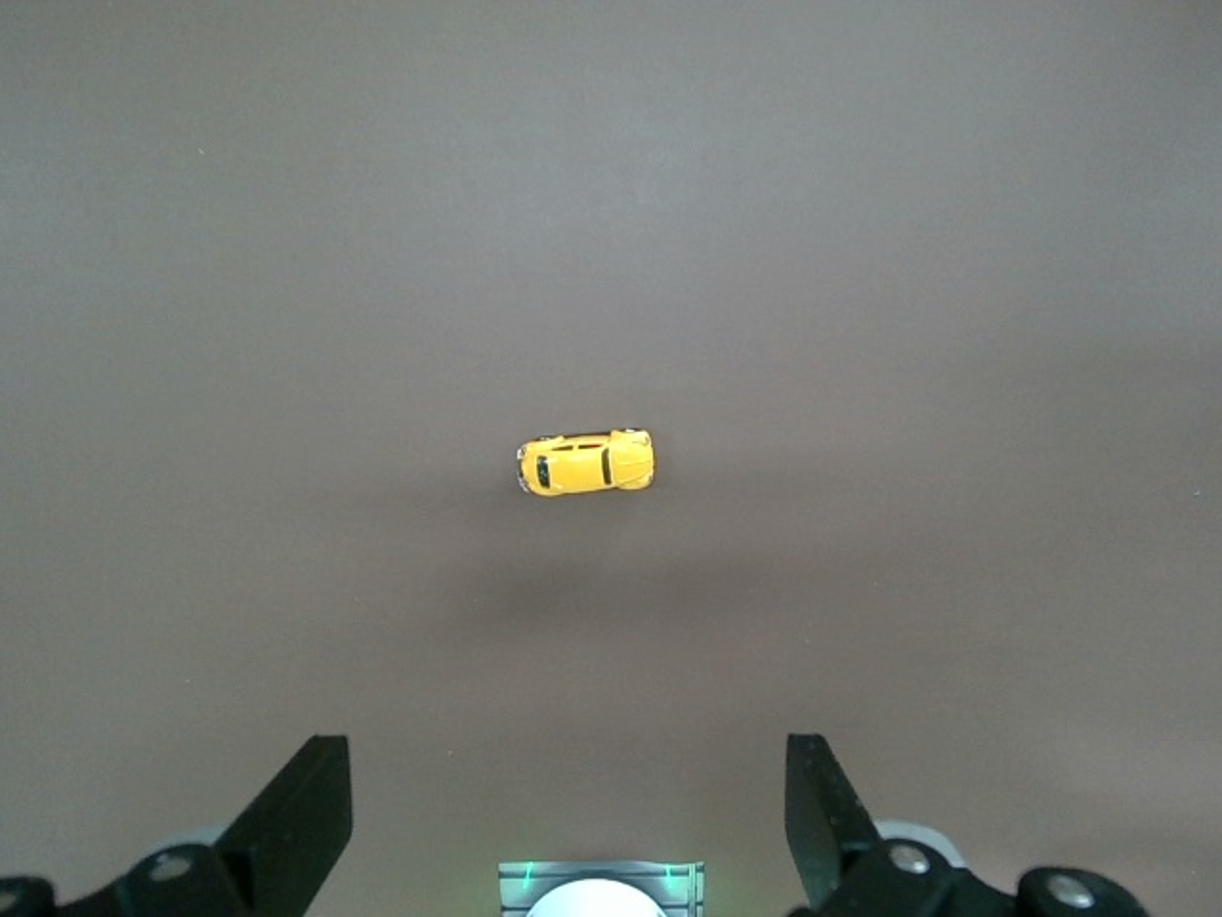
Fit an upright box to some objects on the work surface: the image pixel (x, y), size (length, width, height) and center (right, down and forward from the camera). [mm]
1. yellow toy car: [613, 459], [108, 44, 33], [-21, 2, 595] mm

